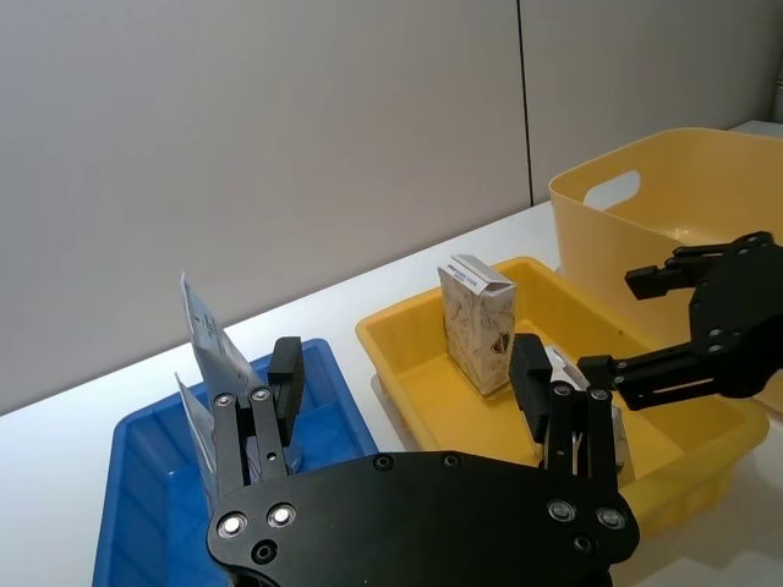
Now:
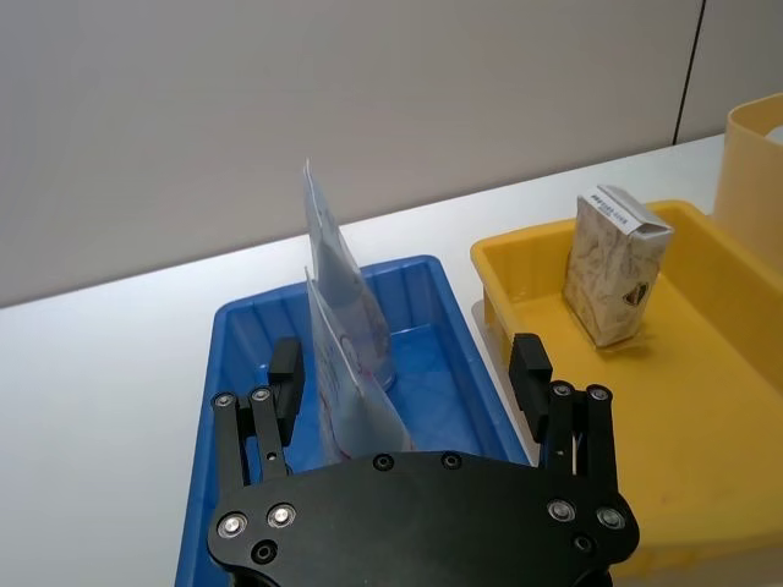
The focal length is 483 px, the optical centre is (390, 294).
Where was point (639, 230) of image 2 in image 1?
[487, 289]
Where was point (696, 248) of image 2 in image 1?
[547, 296]
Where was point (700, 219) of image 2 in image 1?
[543, 271]
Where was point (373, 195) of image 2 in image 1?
[269, 287]
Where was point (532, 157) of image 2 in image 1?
[411, 233]
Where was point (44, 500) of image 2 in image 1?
out of view
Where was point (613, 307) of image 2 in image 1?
[485, 358]
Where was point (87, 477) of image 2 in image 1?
out of view
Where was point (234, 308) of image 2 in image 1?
[134, 419]
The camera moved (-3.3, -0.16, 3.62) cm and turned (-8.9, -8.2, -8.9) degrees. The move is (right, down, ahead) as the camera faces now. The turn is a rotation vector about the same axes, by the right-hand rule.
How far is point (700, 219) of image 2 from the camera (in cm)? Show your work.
Same point in image 1: (543, 271)
Lens distortion: small
With the camera's turn undone = (543, 271) rotated by (8.9, 8.2, 8.9) degrees = (634, 223)
Disparity in x = 634 - 700 = -66 px
Pixels from centre = 634 - 390 = 244 px
Depth = (focal length · move right - pixels from centre · move ahead) / disparity = (483 · (-3.3) - 244 · 3.62) / (-66) = (-1593.9 - 883.28) / (-66) = -2477.18 / (-66) = 37.5 cm
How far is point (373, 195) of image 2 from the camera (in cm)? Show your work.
Same point in image 1: (269, 287)
Lens distortion: small
With the camera's turn undone = (269, 287) rotated by (8.9, 8.2, 8.9) degrees = (347, 199)
Disparity in x = 347 - 373 = -26 px
Pixels from centre = 347 - 390 = -43 px
Depth = (focal length · move right - pixels from centre · move ahead) / disparity = (483 · (-3.3) - (-43) · 3.62) / (-26) = (-1593.9 - (-155.66)) / (-26) = -1438.24 / (-26) = 55.3 cm
